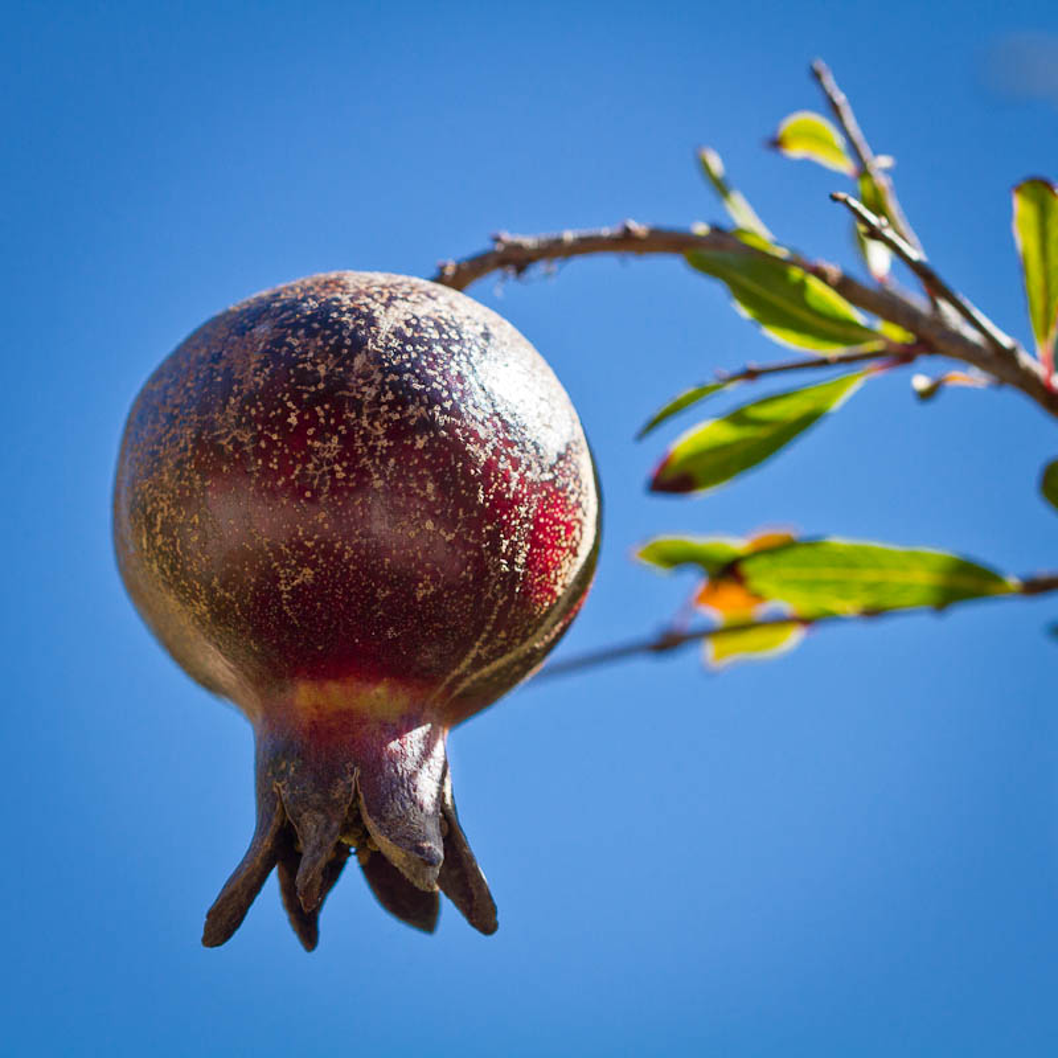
Comparing the green leaf at pixel column 865, row 577 with the unripe pomegranate fruit at pixel column 357, row 564, the nearer to the camera is the unripe pomegranate fruit.
Comparing the real dimensions of the green leaf at pixel column 865, row 577 and the unripe pomegranate fruit at pixel column 357, row 564, the bigger is the unripe pomegranate fruit.
A grasp on the unripe pomegranate fruit at pixel column 357, row 564 requires a jaw opening of about 6 cm.
The width of the green leaf at pixel column 865, row 577 is 1 cm.
